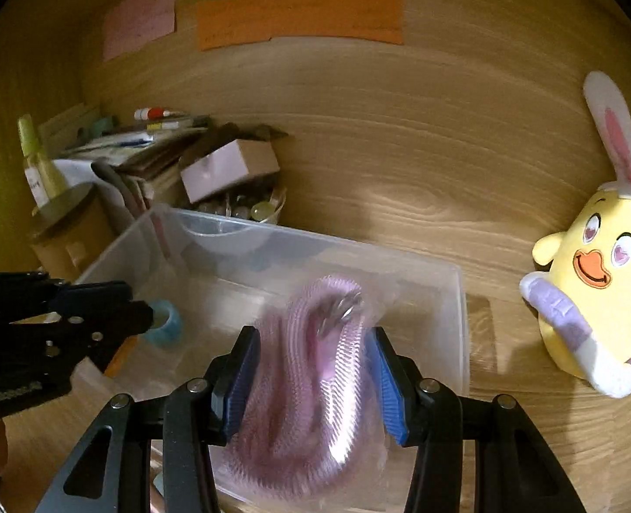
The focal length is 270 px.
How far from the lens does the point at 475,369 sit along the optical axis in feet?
0.588

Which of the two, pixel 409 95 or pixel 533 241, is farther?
pixel 533 241

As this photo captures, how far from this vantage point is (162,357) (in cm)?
18.4

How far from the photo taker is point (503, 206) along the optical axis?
0.224 meters

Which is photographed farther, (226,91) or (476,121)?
(226,91)

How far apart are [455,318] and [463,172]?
15.6cm

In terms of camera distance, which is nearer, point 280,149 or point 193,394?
point 193,394

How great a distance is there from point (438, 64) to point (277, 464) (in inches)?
11.04

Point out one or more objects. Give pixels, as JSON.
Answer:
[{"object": "clear bin", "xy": [456, 310]}, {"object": "bagged pink cord", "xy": [312, 384]}]

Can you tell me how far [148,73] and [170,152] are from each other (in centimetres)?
15.0

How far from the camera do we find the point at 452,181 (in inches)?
9.09

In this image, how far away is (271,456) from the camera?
7.9 centimetres

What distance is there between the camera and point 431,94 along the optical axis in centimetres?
18.6

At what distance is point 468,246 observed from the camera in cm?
26.5

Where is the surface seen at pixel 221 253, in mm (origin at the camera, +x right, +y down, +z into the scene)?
(-84, -3, 233)

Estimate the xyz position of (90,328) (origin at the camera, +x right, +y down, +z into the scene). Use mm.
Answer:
(-105, 32, 90)

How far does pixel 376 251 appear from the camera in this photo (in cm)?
17.3

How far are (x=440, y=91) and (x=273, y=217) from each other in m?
0.189
